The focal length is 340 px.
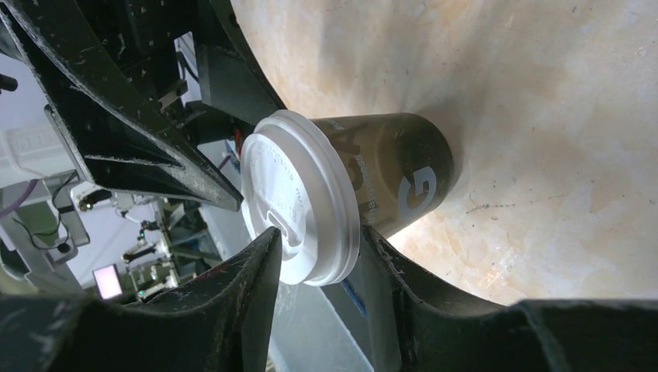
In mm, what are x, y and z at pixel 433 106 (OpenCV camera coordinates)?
(63, -50, 204)

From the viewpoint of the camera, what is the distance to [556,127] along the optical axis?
0.491ft

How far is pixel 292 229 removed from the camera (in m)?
0.151

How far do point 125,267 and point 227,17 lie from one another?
154.00 inches

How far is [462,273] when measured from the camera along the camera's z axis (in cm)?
22.1

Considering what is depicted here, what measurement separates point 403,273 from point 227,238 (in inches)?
29.49

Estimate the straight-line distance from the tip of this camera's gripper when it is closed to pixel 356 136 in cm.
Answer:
5.0

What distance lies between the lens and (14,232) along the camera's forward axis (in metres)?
0.648

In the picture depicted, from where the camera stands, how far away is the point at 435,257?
0.238 m

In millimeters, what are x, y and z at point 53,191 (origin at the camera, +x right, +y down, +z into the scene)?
(-621, 6, 748)

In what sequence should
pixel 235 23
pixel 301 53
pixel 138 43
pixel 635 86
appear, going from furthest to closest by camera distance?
pixel 301 53, pixel 235 23, pixel 138 43, pixel 635 86

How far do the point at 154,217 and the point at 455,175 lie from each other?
3.331 meters

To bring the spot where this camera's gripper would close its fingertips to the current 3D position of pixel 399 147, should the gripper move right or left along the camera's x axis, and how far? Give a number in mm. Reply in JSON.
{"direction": "right", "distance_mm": 41}

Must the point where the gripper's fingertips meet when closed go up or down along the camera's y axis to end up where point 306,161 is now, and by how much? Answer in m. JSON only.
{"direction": "up", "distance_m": 0.031}

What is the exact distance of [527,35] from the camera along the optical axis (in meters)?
0.149

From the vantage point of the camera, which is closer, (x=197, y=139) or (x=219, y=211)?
(x=197, y=139)

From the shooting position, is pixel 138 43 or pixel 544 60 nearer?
pixel 544 60

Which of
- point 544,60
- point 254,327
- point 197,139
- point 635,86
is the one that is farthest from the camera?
point 197,139

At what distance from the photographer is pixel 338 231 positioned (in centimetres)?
14.0

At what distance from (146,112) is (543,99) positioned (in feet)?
0.594

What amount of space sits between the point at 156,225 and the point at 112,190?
318.3cm

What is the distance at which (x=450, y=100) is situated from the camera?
0.631ft

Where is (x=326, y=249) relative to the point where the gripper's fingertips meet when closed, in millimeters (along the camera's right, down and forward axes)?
(3, 5, -8)

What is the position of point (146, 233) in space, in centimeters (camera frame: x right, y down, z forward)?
(-165.8, 41.2, 302.0)

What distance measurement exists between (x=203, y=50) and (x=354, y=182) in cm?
13.5

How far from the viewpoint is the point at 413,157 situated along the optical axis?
0.585ft

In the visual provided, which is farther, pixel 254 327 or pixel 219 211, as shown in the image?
pixel 219 211
